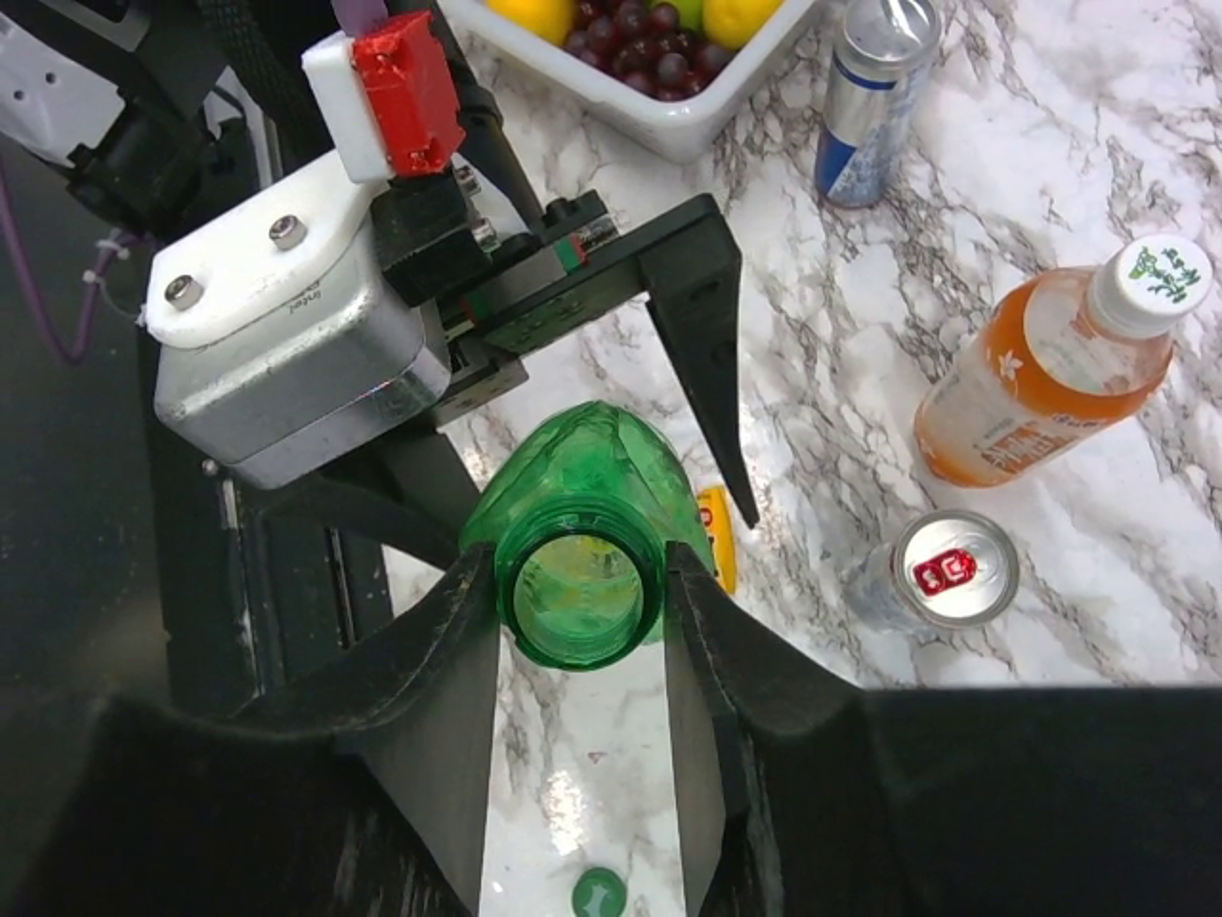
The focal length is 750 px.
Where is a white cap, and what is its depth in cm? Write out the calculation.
Pixel: (1159, 276)
Opposite edges: (1121, 252), (1177, 318)
Span in pixels = √((1177 − 1121)² + (318 − 252)²) = 87 px
True span ≈ 2.7 cm
Distance = focal length × true span / span in pixels = 750 × 2.7 / 87 = 23.3 cm
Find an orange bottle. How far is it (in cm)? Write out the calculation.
Pixel: (1072, 354)
Opposite edges: (1026, 285), (1103, 427)
Span in pixels = √((1103 − 1026)² + (427 − 285)²) = 162 px
True span ≈ 6.5 cm
Distance = focal length × true span / span in pixels = 750 × 6.5 / 162 = 30.1 cm
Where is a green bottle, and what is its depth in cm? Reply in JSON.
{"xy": [583, 507], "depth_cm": 14.2}
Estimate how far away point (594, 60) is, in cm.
49.1
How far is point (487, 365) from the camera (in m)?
0.185
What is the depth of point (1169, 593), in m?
0.420
